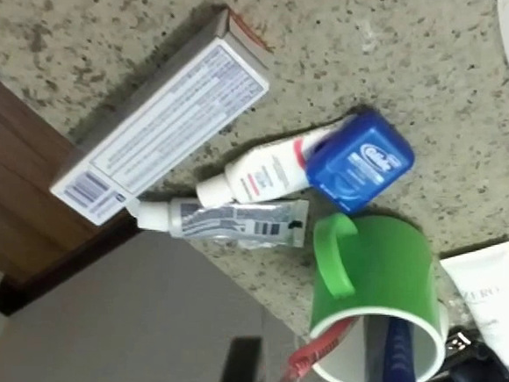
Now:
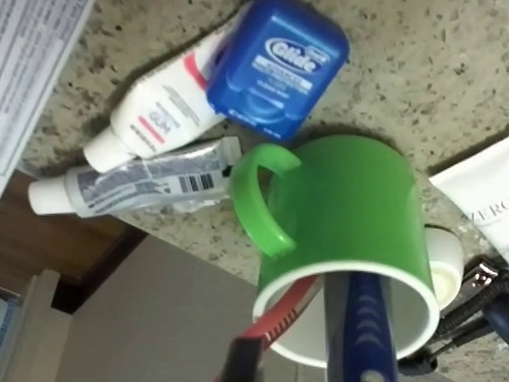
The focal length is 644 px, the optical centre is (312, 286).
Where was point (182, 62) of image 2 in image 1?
[292, 143]
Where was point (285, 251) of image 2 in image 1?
[346, 293]
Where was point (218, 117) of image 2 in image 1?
[304, 185]
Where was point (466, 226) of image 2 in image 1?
[455, 301]
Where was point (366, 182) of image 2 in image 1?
[405, 255]
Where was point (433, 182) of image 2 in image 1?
[442, 263]
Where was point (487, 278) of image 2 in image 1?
[462, 345]
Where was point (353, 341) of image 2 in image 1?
[390, 366]
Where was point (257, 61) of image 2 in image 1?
[352, 156]
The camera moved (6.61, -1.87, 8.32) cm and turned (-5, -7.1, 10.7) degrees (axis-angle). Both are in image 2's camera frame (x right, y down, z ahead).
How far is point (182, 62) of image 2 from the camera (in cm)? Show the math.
Same point in image 1: (292, 143)
Lens distortion: small
Corrected for the turn = (292, 143) rotated by (5, 7.1, -10.7) degrees = (340, 82)
Shift in x = 340 − 182 = 158 px
Pixels from centre = 340 − 312 = 28 px
Depth = (focal length × move right − pixels from centre × move ahead) ÷ shift = (644 × 6.61 − 28 × 8.32) ÷ 158 = (4256.84 − 232.96) ÷ 158 = 4023.88 ÷ 158 = 25.5 cm
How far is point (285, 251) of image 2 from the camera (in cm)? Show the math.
Same point in image 1: (346, 293)
Lens distortion: small
Corrected for the turn = (346, 293) rotated by (5, 7.1, -10.7) degrees = (422, 223)
Shift in x = 422 − 285 = 137 px
Pixels from centre = 422 − 312 = 110 px
Depth = (focal length × move right − pixels from centre × move ahead) ÷ shift = (644 × 6.61 − 110 × 8.32) ÷ 137 = (4256.84 − 915.2) ÷ 137 = 3341.64 ÷ 137 = 24.4 cm
